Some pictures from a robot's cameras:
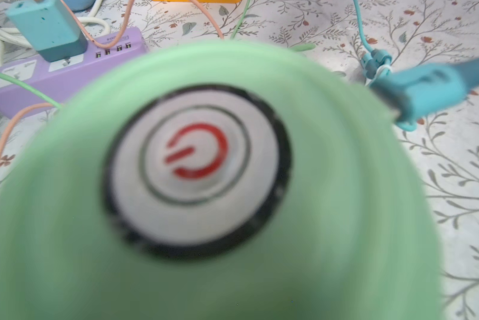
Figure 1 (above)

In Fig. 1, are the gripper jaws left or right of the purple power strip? right
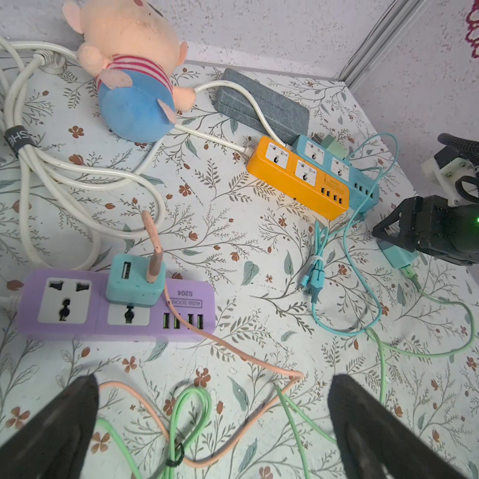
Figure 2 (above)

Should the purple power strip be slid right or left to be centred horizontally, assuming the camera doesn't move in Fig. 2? right
